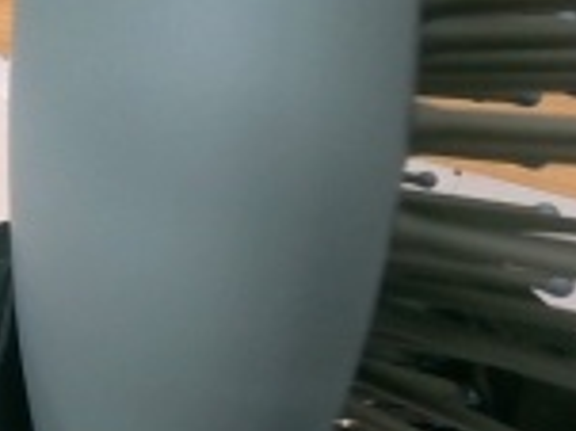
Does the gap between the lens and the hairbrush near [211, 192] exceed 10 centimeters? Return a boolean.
False
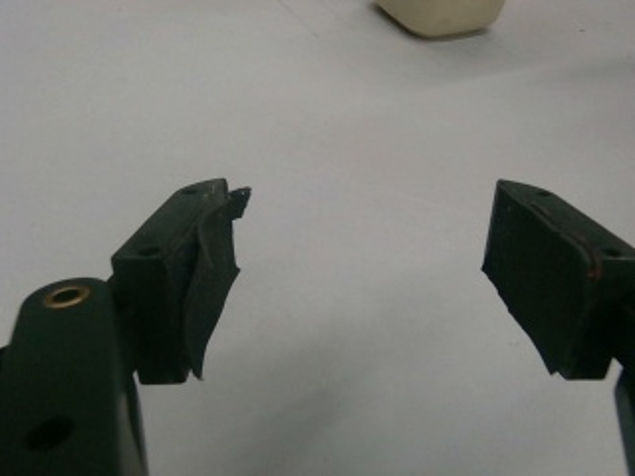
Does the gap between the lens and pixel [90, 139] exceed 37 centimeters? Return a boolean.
False
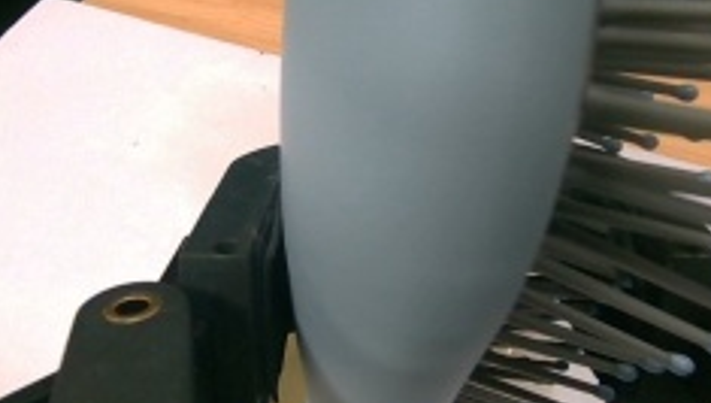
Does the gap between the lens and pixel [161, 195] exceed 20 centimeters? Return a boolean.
True
